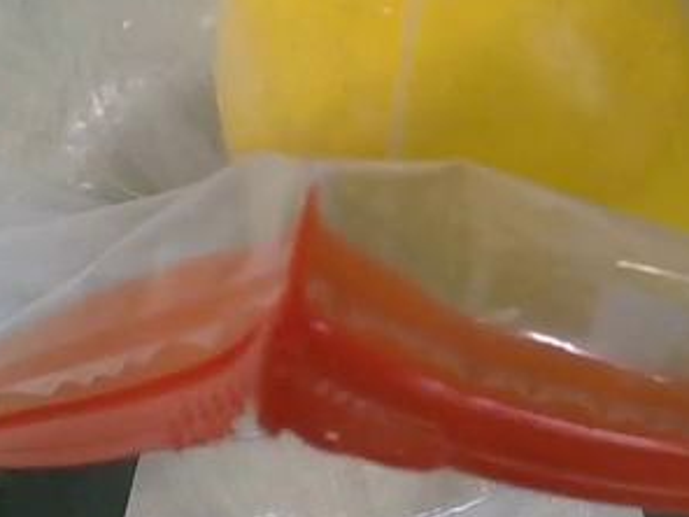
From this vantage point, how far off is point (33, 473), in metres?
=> Roughly 0.114m.
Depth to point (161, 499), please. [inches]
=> Roughly 6.7in.
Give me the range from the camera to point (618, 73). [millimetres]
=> Roughly 104mm.
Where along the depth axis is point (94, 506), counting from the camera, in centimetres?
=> Roughly 13.2cm.
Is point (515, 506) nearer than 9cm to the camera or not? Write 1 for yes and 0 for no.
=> 0
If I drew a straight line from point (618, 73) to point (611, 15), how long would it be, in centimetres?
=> Roughly 0.7cm.
